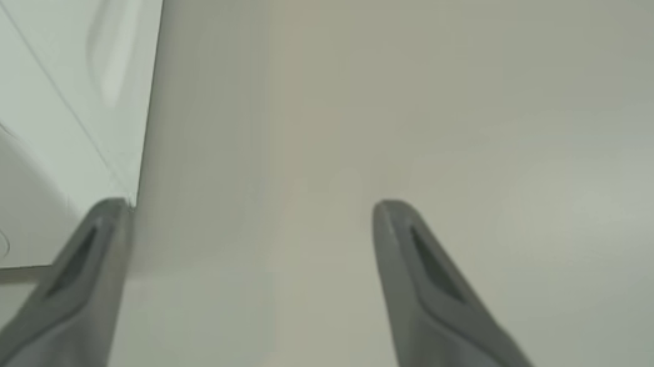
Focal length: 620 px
Checking the point at <258, 59> against the point at <260, 241>, the one with less depth is the point at <260, 241>.
The distance between the camera and the point at <628, 297> comes out to 0.37 m.
The direct distance between the point at <155, 157> and the point at <260, 241> works out to 0.12 m.
The point at <568, 55> and the point at <562, 240> sit about 0.16 m from each other.
